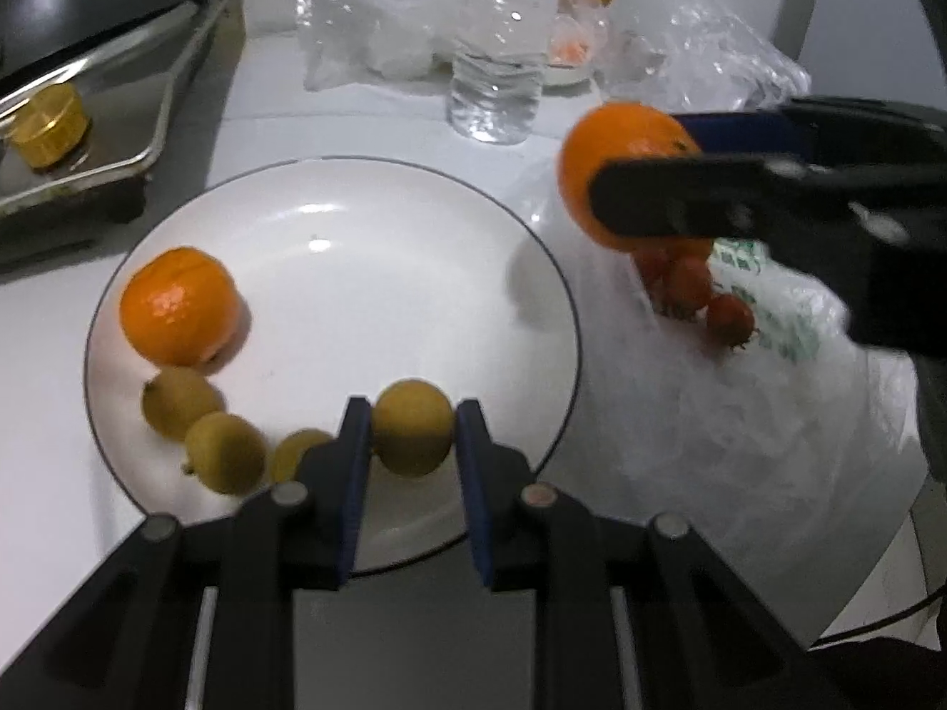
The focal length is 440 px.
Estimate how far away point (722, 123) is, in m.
0.099
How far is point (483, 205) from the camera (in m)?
0.184
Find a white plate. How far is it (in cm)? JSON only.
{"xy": [375, 272], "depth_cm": 18.8}
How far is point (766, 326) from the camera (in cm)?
18.9
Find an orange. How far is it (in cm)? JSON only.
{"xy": [181, 308], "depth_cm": 12.6}
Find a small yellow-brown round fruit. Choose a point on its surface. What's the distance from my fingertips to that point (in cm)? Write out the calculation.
Where the fingertips would meet: at (409, 418), depth ~ 13.1 cm
Small yellow-brown round fruit: at (411, 411), depth ~ 11.2 cm
Ahead = object depth - fingertip depth = 11.2 - 13.1 = -1.9 cm
Right of the fingertips ~ 0.0 cm
Down from the fingertips ~ -0.7 cm
Total distance = sqrt(ahead**2 + right**2 + down**2) = sqrt((-1.9)**2 + 0.0**2 + (-0.7)**2) = 2.0 cm
